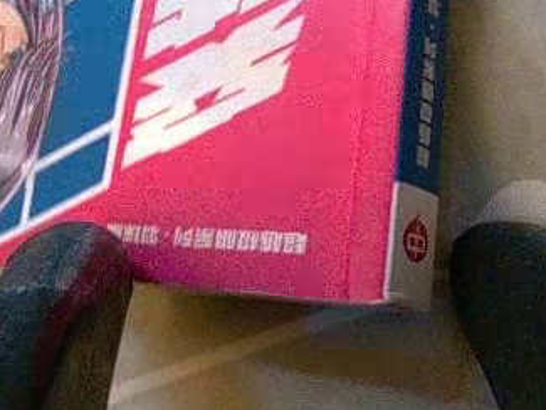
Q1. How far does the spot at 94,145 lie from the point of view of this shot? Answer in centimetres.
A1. Somewhere near 11.8 centimetres.

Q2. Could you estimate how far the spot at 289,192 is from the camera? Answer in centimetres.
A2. It's 9.4 centimetres away.

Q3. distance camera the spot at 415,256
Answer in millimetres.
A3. Approximately 89 millimetres.

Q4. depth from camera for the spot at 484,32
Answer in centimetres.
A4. The camera is 9.7 centimetres from the spot at 484,32.

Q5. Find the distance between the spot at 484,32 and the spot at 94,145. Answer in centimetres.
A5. I get 6.7 centimetres.

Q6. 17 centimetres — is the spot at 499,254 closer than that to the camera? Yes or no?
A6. Yes

